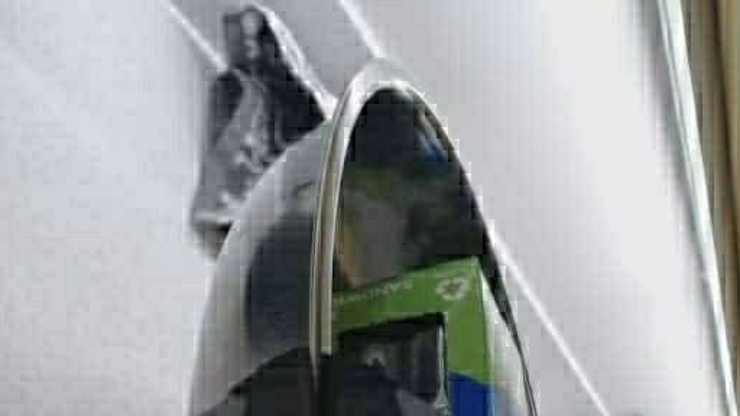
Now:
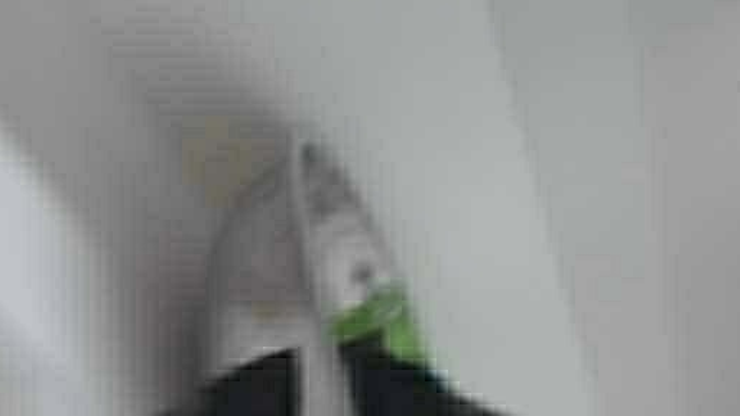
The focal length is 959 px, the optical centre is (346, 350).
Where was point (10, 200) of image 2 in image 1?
out of view
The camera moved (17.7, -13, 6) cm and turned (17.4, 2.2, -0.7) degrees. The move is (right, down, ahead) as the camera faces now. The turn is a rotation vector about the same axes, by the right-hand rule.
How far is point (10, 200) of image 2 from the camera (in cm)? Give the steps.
Match in image 1: out of view, so can't triangulate
Estimated depth ~ 42.1 cm
